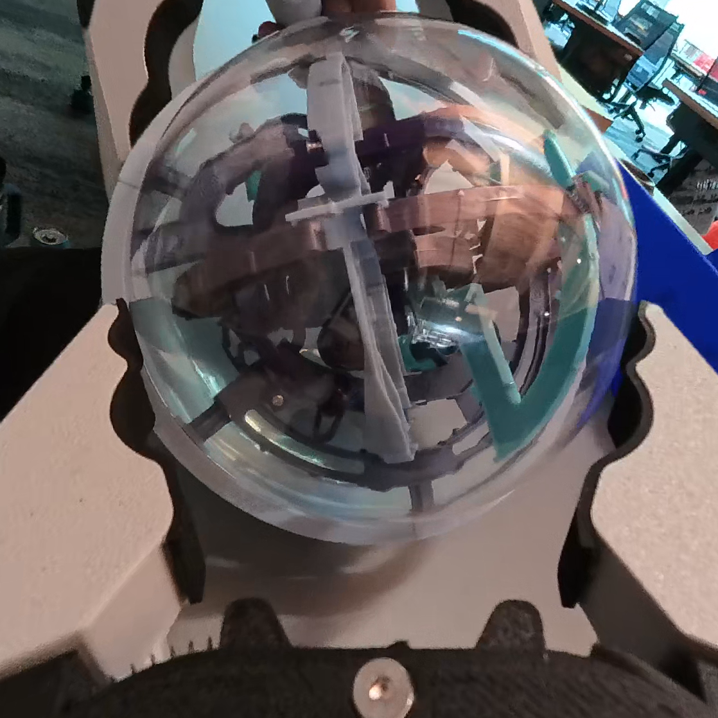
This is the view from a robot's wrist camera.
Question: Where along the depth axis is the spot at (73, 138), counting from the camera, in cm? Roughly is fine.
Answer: around 141cm

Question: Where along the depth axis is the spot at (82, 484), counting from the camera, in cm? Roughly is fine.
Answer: around 8cm

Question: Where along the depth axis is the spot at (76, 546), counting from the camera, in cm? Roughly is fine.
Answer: around 7cm

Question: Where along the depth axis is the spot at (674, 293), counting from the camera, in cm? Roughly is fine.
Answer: around 31cm

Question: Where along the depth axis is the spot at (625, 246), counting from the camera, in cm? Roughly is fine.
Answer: around 12cm

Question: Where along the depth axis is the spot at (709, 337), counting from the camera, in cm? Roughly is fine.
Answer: around 28cm

